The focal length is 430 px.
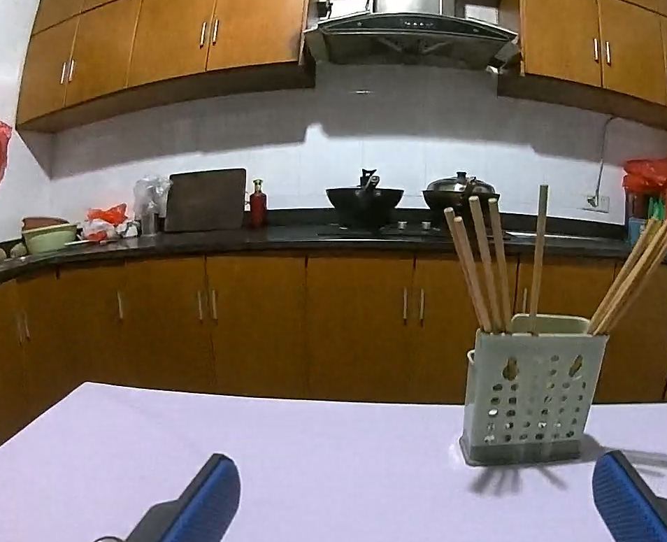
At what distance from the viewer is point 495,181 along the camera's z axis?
2.044m

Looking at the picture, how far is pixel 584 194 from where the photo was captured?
2.000m

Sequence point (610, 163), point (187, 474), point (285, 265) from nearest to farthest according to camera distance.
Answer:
point (187, 474) < point (285, 265) < point (610, 163)

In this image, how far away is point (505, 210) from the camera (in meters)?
2.057

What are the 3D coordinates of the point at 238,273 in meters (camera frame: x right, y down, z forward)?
(-0.361, 0.001, 1.610)

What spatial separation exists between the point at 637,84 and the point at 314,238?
1.673 meters

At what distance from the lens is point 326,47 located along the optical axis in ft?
5.892

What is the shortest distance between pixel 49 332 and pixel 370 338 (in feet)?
5.066

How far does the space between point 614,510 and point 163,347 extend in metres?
1.804

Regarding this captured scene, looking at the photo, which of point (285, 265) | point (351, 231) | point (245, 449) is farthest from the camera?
point (351, 231)

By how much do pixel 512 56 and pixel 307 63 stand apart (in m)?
0.931

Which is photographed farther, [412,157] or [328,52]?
[412,157]

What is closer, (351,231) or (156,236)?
(351,231)

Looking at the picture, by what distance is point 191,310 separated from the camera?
1.647 metres

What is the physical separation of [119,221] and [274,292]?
1190 millimetres

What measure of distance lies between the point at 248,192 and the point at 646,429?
204.6 cm

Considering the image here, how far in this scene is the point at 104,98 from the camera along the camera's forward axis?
5.999 feet

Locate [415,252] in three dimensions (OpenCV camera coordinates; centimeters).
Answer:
(29.6, -6.8, 154.1)

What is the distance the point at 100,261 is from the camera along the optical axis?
1.664 m

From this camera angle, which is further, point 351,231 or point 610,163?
point 610,163

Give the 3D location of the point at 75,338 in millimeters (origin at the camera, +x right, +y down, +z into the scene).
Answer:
(-1223, 253, 1727)

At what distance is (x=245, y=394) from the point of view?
5.507 feet

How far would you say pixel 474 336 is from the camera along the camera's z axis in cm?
156.0
